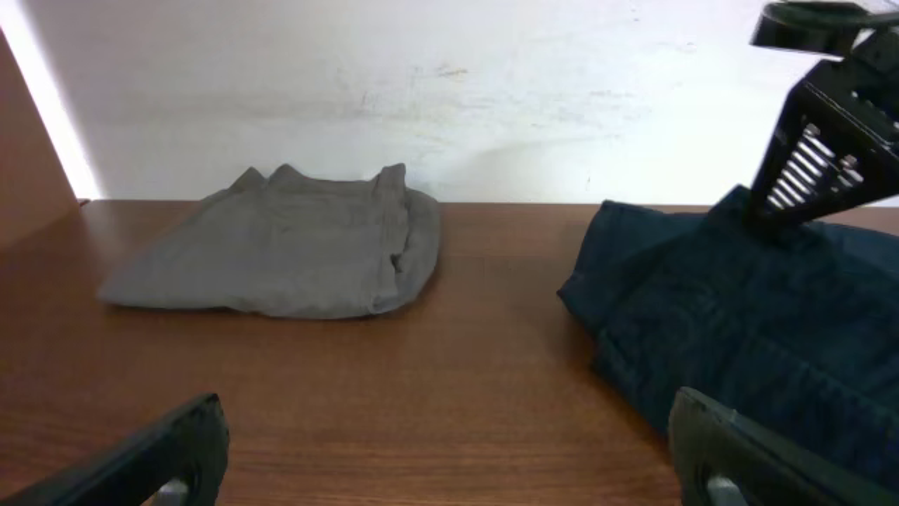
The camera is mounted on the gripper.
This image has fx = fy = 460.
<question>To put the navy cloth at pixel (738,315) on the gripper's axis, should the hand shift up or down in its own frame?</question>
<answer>Move the gripper down.</answer>
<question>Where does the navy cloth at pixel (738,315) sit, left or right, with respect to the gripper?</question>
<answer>That's right.</answer>
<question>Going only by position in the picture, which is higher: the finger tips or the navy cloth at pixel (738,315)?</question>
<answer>In the picture, the navy cloth at pixel (738,315) appears higher than the finger tips.</answer>
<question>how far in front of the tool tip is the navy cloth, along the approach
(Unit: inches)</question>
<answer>Still 6.6 inches.</answer>
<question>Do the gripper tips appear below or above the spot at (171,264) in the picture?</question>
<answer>In the picture, the gripper tips are below the spot at (171,264).</answer>
